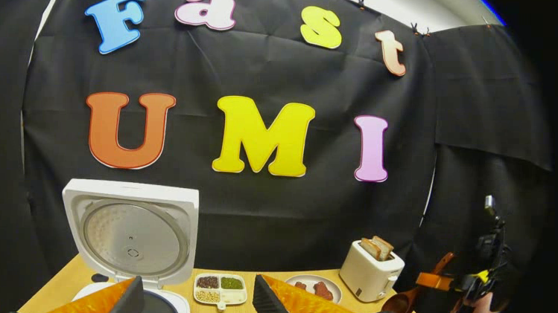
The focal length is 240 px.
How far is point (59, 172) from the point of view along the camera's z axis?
1.811 feet

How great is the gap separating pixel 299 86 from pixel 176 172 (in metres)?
0.543

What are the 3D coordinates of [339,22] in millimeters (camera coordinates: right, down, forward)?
(304, -629, 835)

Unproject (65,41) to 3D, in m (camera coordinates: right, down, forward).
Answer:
(-0.718, -0.534, 0.511)

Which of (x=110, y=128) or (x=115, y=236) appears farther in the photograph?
(x=110, y=128)

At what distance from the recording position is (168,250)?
333 millimetres

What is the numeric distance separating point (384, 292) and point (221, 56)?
3.271 feet

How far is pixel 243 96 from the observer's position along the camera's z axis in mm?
768

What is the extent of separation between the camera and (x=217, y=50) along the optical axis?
732 mm

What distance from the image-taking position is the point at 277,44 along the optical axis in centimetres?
77.7

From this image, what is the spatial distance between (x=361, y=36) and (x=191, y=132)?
0.832 meters

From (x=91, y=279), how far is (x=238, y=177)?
0.607 metres

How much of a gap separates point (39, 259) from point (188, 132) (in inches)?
32.96

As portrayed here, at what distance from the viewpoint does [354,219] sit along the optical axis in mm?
888

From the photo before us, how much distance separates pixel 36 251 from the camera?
1.522ft

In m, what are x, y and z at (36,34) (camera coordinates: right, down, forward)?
(-0.818, -0.584, 0.412)

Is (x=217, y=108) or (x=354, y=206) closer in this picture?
(x=217, y=108)

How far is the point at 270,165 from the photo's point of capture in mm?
809

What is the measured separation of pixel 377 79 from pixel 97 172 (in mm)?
1112

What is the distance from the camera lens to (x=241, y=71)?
759 millimetres

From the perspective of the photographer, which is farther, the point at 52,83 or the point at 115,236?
the point at 52,83
